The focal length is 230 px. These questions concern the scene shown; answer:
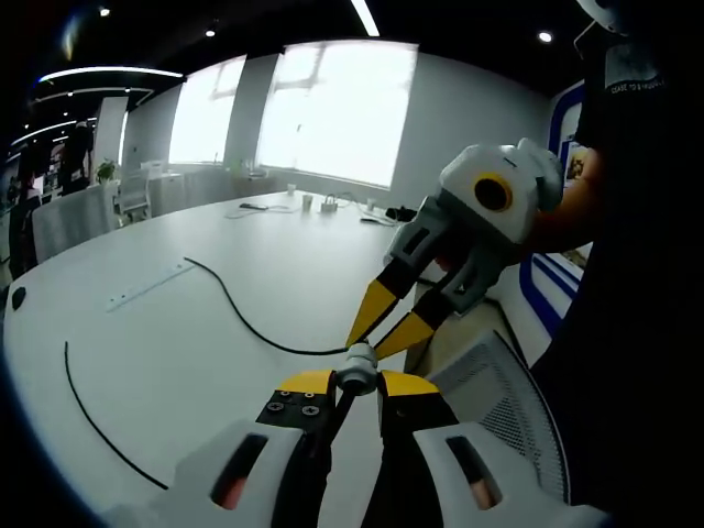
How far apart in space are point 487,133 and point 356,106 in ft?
4.874

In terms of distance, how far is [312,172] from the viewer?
265.4cm

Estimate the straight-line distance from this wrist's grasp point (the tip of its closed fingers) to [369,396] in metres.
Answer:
0.241

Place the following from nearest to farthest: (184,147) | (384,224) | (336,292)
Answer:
(336,292), (384,224), (184,147)

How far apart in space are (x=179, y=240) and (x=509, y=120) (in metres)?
2.898

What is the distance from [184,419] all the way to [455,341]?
76.32 inches

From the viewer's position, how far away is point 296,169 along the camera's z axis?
268.4 centimetres

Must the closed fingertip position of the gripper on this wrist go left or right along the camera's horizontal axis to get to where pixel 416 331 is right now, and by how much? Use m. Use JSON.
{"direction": "right", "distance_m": 0.036}

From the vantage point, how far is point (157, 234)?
655mm

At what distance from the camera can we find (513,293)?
6.751 ft

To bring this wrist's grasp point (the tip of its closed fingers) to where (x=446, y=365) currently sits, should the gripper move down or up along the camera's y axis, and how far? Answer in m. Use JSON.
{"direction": "down", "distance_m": 0.084}

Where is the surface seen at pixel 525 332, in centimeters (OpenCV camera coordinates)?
(151.7, 59.1, 162.4)

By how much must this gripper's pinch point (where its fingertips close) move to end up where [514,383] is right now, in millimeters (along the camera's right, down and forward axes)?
(169, 68, 71)

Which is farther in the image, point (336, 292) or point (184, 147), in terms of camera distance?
point (184, 147)

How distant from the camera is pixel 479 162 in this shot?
0.123m

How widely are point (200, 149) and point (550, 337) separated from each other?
516.3 centimetres

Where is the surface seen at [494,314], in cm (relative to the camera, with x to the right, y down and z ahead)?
(158.2, 54.0, 228.9)

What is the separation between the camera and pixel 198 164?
3.017 m

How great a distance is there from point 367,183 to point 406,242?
2512 mm

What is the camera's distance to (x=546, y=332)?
1300 millimetres

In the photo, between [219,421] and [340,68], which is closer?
[219,421]

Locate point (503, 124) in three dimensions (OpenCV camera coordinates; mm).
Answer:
(1559, -1501, 1758)

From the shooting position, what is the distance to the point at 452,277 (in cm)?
16.0

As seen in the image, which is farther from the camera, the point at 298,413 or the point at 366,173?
the point at 366,173

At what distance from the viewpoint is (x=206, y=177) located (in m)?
1.594

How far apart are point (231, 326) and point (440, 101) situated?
2653 millimetres

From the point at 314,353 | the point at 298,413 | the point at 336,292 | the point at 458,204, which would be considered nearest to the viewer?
the point at 298,413
